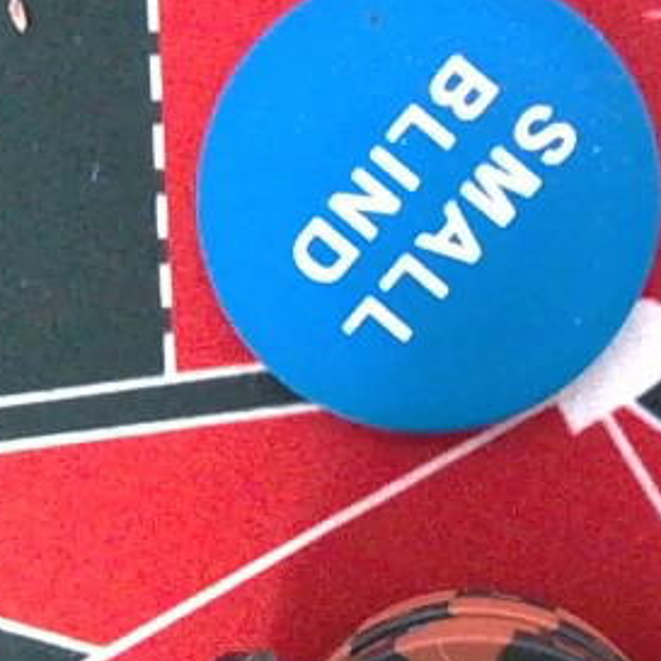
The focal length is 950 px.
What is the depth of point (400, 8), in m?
0.100
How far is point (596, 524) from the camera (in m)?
0.100
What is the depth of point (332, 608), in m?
0.101
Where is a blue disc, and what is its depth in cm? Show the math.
Location: (432, 165)
Opposite edges: (199, 196), (659, 196)
Size in the image = 659 - 199 = 460 px
Real size: about 4.8 cm
Distance from the camera = focal length * real size / size in the image = 950 * 4.8 / 460 = 9.9 cm
